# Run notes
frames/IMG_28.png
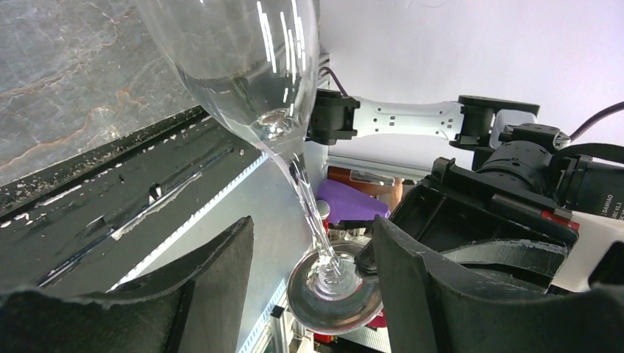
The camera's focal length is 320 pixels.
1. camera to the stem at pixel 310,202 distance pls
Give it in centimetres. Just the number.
15.9
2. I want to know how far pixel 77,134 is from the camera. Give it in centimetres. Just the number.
26.8
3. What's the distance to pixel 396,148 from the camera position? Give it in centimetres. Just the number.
87.9
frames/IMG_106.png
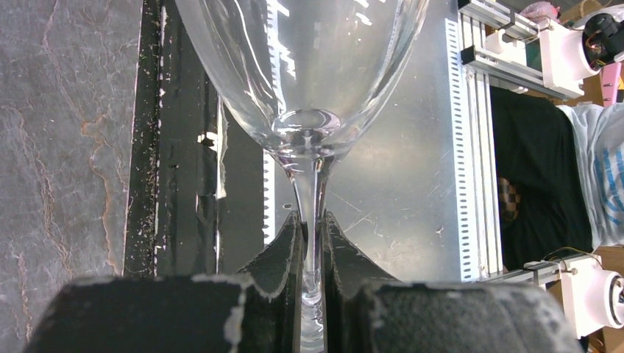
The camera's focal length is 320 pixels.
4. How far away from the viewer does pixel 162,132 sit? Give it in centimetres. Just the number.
32.7
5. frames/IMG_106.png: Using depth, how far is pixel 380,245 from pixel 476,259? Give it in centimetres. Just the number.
22.7
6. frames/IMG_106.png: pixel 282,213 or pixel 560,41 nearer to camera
pixel 282,213
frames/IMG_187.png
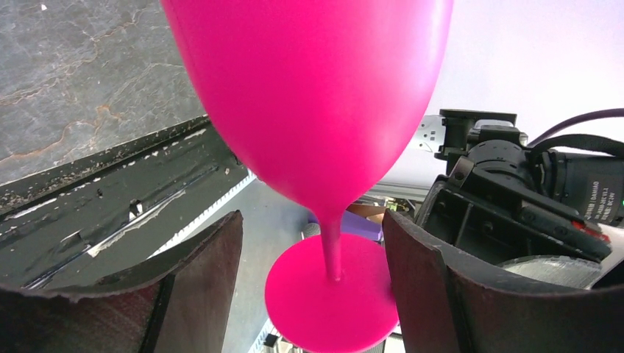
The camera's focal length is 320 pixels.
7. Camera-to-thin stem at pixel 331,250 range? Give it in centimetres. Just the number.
15.0
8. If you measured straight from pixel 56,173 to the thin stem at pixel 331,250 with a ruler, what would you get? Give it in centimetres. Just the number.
26.7
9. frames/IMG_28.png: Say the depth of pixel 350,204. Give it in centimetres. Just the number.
88.8
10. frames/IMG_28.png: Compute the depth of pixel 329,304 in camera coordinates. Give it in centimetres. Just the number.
19.5
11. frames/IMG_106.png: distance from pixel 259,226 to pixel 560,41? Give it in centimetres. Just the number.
76.7
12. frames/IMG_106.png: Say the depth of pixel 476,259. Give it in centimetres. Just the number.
56.2
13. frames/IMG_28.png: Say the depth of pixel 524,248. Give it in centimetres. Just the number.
18.9
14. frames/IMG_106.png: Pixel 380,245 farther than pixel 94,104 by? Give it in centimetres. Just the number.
15.4
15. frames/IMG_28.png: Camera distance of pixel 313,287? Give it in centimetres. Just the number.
19.9
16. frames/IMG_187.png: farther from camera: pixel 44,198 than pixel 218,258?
yes
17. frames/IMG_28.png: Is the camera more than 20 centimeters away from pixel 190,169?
yes
